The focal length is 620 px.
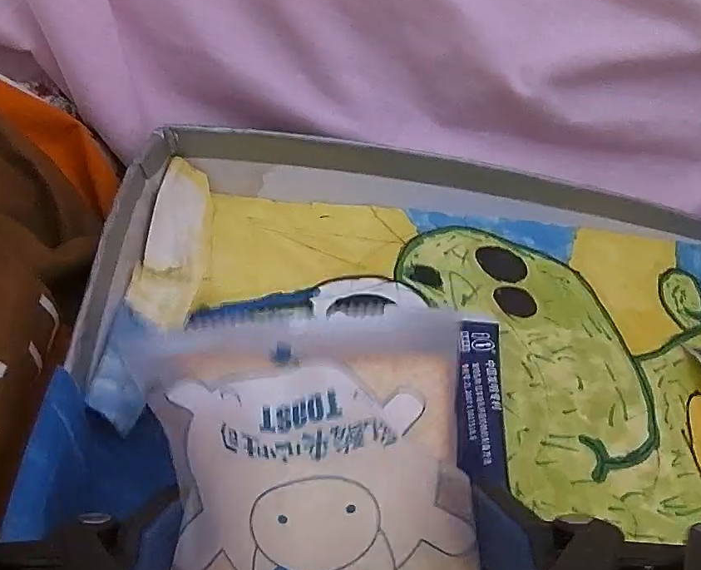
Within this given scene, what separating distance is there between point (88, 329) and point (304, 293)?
9.3cm

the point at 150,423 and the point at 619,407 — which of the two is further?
the point at 619,407

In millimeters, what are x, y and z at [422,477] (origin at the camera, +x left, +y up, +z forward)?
(-16, -42, 133)

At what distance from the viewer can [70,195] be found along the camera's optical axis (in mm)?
210

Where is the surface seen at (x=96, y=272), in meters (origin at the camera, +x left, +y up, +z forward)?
(0.078, 0.005, 0.181)

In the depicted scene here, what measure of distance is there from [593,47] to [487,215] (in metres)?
0.103

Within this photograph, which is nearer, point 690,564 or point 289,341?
point 690,564

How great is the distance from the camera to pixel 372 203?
0.934 ft

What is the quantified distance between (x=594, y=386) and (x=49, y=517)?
20.3 cm

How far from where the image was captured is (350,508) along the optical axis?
0.126 metres

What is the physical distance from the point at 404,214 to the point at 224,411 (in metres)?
0.170

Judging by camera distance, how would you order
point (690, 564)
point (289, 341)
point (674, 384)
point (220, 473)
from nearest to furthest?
point (690, 564)
point (220, 473)
point (289, 341)
point (674, 384)

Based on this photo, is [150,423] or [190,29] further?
[190,29]

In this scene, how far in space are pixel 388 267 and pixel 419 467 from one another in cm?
13.6

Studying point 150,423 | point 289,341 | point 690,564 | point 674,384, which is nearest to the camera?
point 690,564

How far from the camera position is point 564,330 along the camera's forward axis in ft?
0.846

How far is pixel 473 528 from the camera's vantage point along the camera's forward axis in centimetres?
12.6

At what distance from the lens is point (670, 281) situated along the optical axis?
30.0 centimetres

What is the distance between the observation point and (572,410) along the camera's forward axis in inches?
8.86

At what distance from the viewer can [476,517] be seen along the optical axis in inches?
4.95

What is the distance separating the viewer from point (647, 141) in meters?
0.308

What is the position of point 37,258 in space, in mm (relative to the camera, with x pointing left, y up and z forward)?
(99, 10, 181)

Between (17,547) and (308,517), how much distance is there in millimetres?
61
